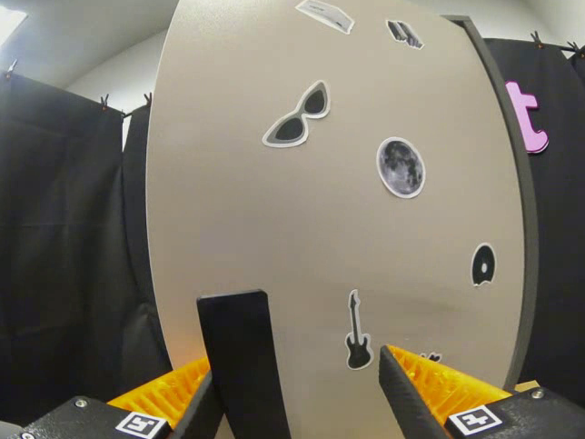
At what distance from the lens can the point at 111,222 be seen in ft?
3.448

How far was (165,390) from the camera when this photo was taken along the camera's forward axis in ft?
0.300

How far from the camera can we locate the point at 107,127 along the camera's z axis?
106.2 centimetres

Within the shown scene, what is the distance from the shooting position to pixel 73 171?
90.8 cm

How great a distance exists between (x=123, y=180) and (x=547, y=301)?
1.605m

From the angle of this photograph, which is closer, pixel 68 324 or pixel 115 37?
pixel 68 324

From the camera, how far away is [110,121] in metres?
1.075

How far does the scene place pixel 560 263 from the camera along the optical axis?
0.579 meters

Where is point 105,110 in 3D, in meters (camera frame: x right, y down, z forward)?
(-0.834, -0.558, 1.047)

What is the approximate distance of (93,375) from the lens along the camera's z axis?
81.2cm

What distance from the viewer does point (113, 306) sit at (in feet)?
3.200

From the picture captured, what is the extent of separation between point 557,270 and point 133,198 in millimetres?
1509

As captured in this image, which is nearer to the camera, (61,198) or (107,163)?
(61,198)

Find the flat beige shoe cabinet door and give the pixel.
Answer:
(302, 208)

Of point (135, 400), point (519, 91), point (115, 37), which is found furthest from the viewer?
point (115, 37)

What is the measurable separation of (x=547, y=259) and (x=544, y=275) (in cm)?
5.4

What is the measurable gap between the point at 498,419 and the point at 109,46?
8.082ft

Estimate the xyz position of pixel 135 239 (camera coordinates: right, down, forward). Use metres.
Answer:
(-0.626, 0.086, 1.070)
